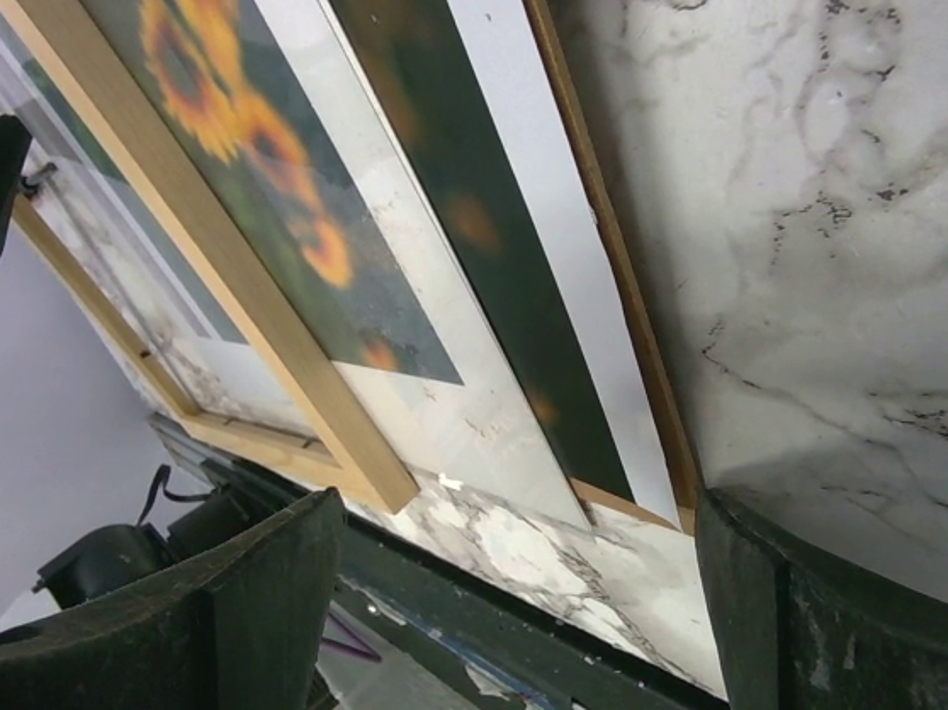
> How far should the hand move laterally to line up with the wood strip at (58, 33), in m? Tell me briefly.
From here, 0.134m to the left.
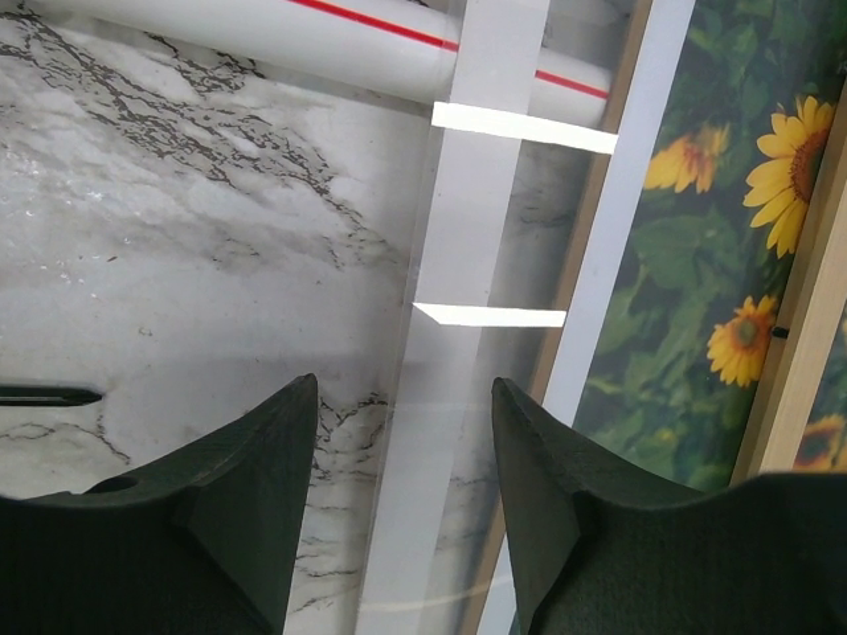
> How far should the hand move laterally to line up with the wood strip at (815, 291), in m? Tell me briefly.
From here, 0.157m to the right.
